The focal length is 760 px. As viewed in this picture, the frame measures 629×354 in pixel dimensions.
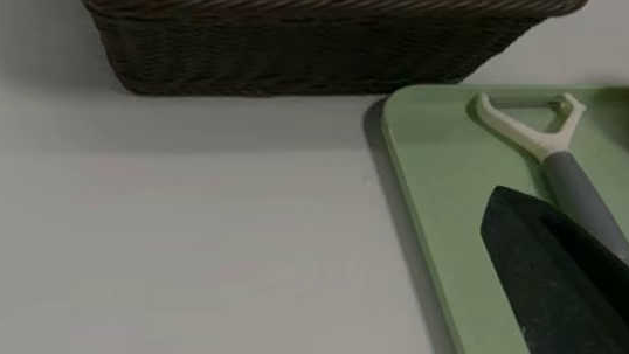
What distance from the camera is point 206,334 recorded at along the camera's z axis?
14.77 inches

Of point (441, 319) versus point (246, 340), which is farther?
point (441, 319)

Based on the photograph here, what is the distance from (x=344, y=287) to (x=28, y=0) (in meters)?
0.299

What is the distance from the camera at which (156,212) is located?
41.6cm

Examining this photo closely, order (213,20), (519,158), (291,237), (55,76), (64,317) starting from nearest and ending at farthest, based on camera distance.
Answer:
(64,317), (213,20), (291,237), (55,76), (519,158)

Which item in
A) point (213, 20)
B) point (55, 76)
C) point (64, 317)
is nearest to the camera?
point (64, 317)

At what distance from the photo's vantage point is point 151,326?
370 millimetres

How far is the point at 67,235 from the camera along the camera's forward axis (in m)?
0.392

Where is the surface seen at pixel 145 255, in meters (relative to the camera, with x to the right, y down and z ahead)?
(-0.090, 0.042, 0.396)

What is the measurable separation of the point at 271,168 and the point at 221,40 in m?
0.082

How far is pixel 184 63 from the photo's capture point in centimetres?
44.3

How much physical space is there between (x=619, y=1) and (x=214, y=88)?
1.109 ft

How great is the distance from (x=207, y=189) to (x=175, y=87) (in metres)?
0.076

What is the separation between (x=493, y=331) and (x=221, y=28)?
214 mm

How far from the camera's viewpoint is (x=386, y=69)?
0.491m

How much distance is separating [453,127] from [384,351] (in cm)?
17.3

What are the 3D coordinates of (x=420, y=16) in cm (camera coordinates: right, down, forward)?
(5.2, -8.4, 42.8)

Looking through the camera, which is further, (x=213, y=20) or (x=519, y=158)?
(x=519, y=158)

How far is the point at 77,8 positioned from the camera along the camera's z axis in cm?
51.3

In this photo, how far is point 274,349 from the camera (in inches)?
14.91

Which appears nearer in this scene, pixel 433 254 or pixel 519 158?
pixel 433 254

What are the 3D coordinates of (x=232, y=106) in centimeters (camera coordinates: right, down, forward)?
(-5.3, -4.4, 48.3)

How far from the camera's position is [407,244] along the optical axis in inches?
17.41
